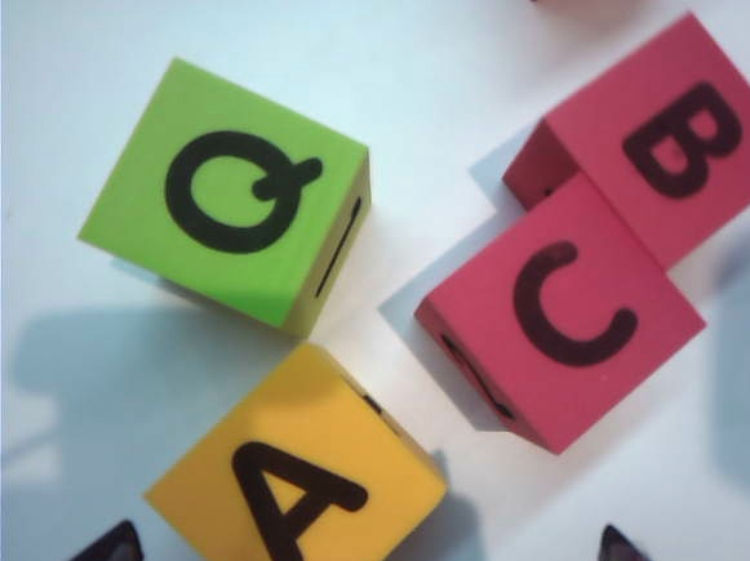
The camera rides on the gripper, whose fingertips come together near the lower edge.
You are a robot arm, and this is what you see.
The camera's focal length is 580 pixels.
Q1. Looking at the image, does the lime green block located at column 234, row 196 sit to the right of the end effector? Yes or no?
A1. No

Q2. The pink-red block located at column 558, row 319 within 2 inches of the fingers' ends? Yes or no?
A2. No

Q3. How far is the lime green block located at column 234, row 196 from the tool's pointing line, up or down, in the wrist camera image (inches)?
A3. Up: 1.4 inches

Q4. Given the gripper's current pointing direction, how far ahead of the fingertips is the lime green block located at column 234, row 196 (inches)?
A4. 2.8 inches

